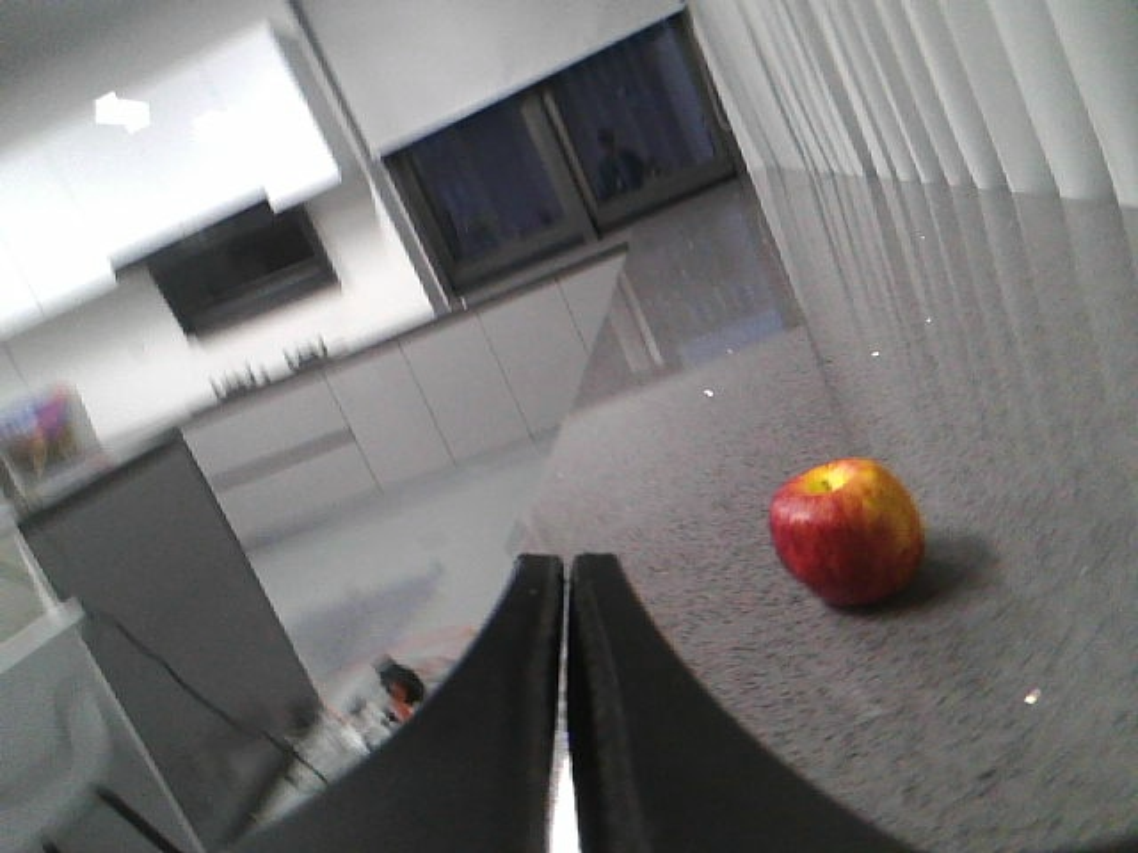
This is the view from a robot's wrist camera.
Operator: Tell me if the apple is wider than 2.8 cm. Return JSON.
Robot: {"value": true}
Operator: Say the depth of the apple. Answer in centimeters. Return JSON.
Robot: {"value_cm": 41.8}
